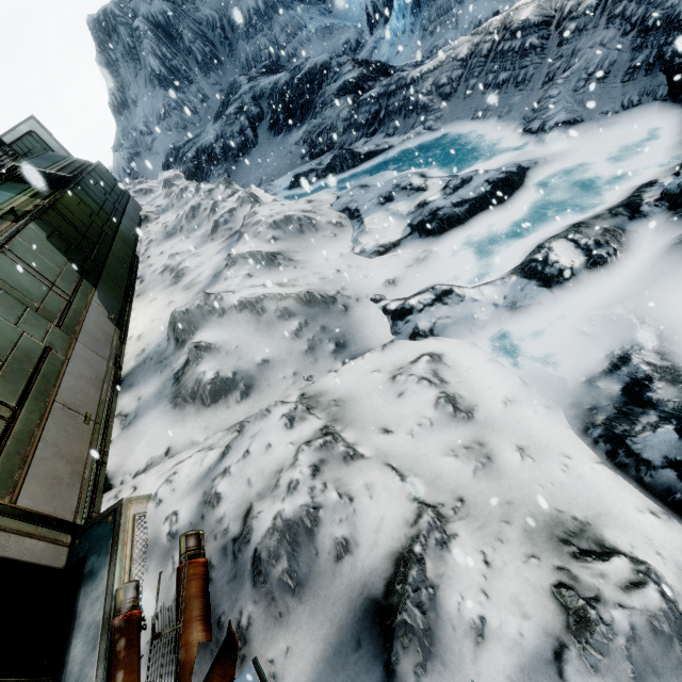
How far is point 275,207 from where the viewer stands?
34.4ft

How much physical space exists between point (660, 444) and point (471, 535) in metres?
1.90

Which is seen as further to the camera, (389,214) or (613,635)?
(389,214)

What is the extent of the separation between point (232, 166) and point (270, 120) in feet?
10.1

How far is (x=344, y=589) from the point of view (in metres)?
2.89

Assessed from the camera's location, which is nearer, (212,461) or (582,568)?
(582,568)

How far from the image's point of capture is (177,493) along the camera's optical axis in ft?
14.2

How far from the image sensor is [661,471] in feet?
9.86

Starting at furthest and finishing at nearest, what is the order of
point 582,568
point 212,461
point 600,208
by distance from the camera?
1. point 600,208
2. point 212,461
3. point 582,568

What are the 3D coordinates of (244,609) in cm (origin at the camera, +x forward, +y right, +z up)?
(303, -86, -238)

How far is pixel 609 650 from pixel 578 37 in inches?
480

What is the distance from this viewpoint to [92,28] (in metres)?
28.0

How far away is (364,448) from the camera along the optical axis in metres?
3.79

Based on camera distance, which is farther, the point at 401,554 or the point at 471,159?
the point at 471,159

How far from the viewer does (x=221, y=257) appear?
931 cm

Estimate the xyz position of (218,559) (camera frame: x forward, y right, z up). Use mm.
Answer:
(3414, -1222, -2192)

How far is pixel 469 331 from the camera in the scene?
17.1ft

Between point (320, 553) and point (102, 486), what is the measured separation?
3.90 metres

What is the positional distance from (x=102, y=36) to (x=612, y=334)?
41654mm

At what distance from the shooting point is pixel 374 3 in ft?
73.6

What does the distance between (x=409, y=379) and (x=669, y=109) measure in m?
7.58

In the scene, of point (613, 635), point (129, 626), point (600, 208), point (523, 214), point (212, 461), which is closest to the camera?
point (613, 635)

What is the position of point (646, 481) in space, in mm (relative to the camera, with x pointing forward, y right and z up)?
(3104, 2779, -1275)
